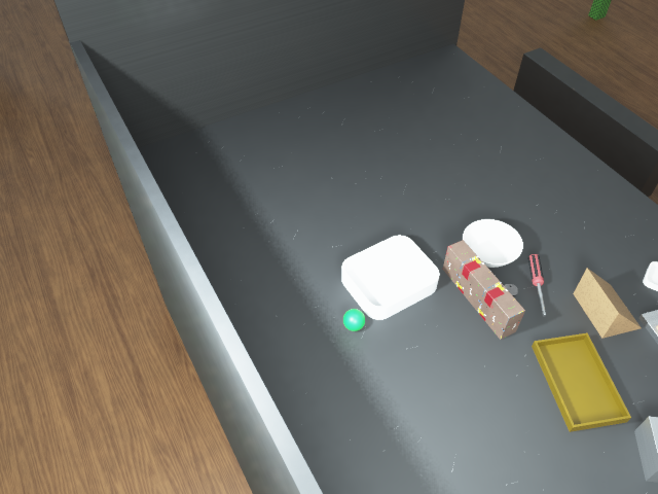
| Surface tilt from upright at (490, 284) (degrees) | 90 |
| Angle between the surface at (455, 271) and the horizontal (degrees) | 90 |
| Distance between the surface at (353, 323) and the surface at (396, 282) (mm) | 146 |
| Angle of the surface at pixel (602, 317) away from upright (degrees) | 0 |
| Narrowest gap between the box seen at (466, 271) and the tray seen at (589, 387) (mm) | 37 |
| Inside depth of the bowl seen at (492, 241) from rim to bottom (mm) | 33 |
